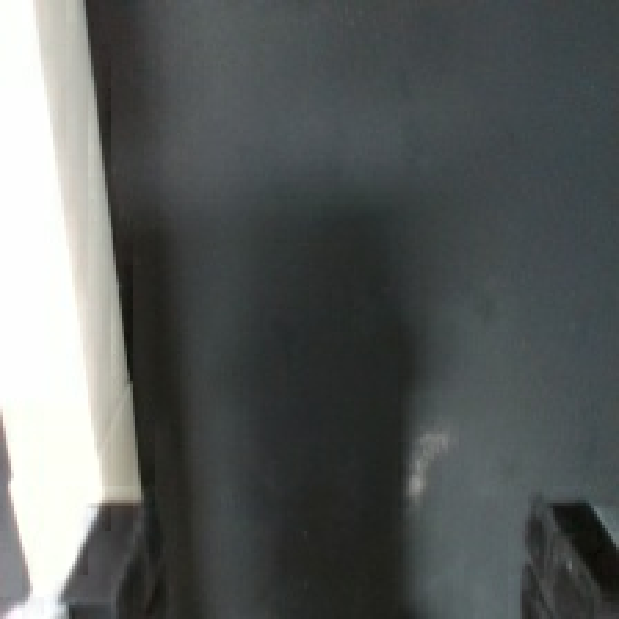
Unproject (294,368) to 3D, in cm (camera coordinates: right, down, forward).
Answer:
(-0.7, 1.2, 14.6)

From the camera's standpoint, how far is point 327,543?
160 millimetres

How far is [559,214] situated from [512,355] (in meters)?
0.031

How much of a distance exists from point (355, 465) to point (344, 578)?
2.7 cm

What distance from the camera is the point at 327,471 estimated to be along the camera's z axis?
0.155m

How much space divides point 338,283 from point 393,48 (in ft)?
0.144

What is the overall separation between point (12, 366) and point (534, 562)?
0.119m

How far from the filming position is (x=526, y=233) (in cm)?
14.6

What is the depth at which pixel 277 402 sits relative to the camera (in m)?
0.148

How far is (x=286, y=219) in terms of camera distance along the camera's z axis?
0.449 feet

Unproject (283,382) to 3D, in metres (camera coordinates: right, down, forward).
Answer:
(-0.010, 0.015, 0.147)

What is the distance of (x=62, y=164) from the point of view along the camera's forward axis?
10.2cm

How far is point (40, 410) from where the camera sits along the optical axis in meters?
0.109

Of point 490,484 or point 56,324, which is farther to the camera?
point 490,484

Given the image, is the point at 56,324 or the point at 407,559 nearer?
the point at 56,324

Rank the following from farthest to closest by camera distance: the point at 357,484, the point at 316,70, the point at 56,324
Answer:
the point at 357,484 → the point at 316,70 → the point at 56,324

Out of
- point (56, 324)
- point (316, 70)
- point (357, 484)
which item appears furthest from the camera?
point (357, 484)

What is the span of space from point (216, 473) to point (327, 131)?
0.246ft

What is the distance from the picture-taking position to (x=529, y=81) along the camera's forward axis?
5.39 inches

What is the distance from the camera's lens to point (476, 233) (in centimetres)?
14.4

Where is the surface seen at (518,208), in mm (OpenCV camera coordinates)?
(67, -18, 144)

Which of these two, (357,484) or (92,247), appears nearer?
(92,247)

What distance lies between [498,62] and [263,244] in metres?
0.079
